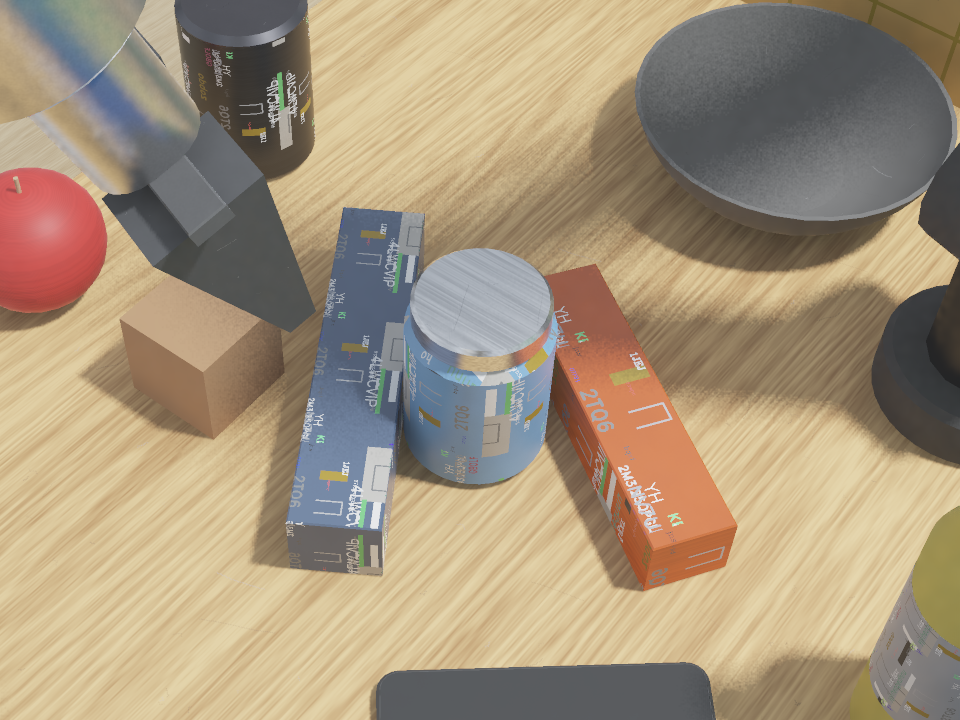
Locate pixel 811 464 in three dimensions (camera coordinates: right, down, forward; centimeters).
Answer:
(17.4, 5.5, 82.1)

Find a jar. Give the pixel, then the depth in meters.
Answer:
(478, 365), 0.727 meters

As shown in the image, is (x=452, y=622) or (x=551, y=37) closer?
(x=452, y=622)

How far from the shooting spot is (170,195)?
0.403 metres

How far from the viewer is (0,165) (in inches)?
72.22

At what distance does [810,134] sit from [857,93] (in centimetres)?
3.9

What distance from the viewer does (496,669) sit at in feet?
2.395

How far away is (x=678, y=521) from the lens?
749 mm

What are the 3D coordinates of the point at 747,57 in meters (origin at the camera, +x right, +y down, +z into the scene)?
(0.169, -0.191, 0.985)

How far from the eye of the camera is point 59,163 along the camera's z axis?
184.0 centimetres

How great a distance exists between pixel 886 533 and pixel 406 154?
367mm

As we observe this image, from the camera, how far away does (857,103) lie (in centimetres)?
97.5

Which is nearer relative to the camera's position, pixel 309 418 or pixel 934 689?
pixel 934 689

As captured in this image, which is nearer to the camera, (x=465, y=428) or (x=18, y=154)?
(x=465, y=428)

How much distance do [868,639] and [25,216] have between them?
1.564ft

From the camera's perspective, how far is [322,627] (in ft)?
2.458

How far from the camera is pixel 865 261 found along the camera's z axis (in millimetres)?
915

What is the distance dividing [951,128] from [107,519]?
52.4cm
